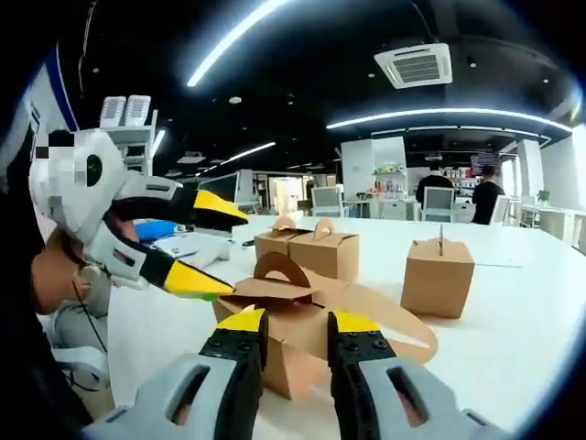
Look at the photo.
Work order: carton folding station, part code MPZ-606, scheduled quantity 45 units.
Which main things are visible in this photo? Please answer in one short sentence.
The photo shows brown cardboard boxes on a white table, yellow-tipped grippers, chairs, ceiling lights and people in the background.
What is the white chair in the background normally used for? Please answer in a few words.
Sitting on.
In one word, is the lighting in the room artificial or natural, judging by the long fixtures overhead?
Artificial
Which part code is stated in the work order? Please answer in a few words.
MPZ-606
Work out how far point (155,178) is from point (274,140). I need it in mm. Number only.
5021
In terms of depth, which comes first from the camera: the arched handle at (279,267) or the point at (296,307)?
point at (296,307)
